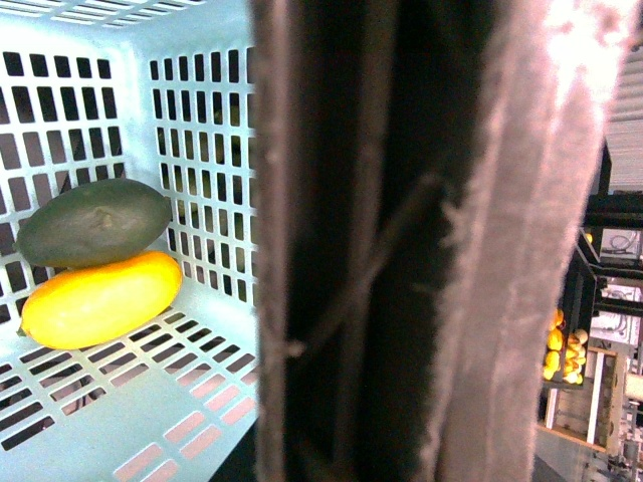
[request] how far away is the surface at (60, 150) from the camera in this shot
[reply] About 28.0 cm.
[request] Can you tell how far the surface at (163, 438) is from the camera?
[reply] About 22.8 cm.
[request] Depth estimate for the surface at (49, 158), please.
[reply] About 26.1 cm.
